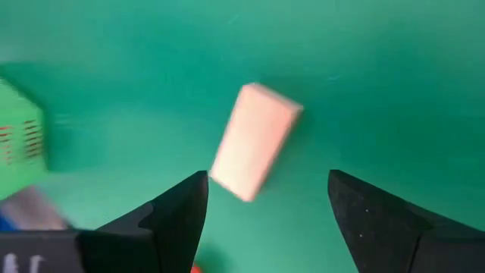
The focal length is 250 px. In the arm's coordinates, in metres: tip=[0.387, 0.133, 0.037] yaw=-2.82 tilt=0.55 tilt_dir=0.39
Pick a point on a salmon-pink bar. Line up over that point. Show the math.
Salmon-pink bar: at (265, 112)
Going straight down, the gripper lands at: (300, 145)
Error right in the picture ≈ -0.016 m
Error up in the picture ≈ 0.020 m
Picture right, in the arm's axes = (cos(yaw), sin(yaw)) = (cos(-2.82), sin(-2.82)) = (-0.949, -0.316)
Picture up, in the arm's axes = (-sin(yaw), cos(yaw)) = (0.316, -0.949)
Move = error right × picture right + error up × picture up = -0.016 × (-0.949, -0.316) + 0.020 × (0.316, -0.949) = (0.022, -0.014) m
New position = tip + move = (0.387, 0.133) + (0.022, -0.014) = (0.409, 0.119) m
Distance to move = √(0.022² + (-0.014)²) = 0.026 m
Lined up before moving (within 0.02 m)? 0.026 ≥ 0.02, so no
